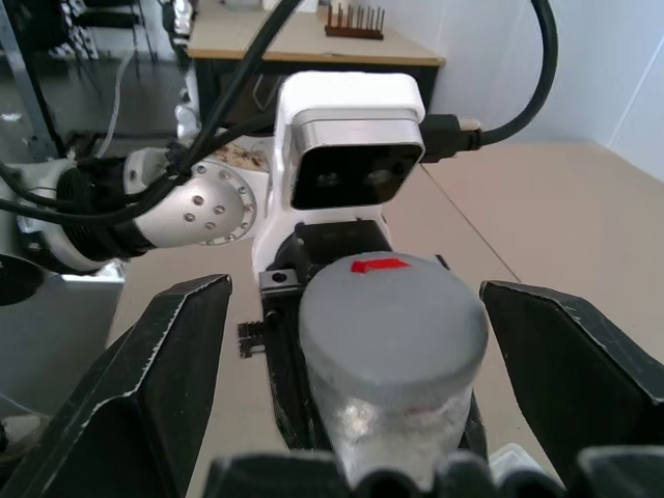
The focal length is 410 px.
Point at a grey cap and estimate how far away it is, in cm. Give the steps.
Pixel: (395, 334)
Edges: (300, 328), (487, 328)
Size in the image = 487 - 300 = 187 px
Real size ≈ 4.3 cm
Depth = focal length · real size / size in the image = 410 · 4.3 / 187 = 9.4 cm
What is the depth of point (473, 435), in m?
0.108
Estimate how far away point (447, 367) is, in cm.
8.6
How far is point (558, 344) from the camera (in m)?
0.074
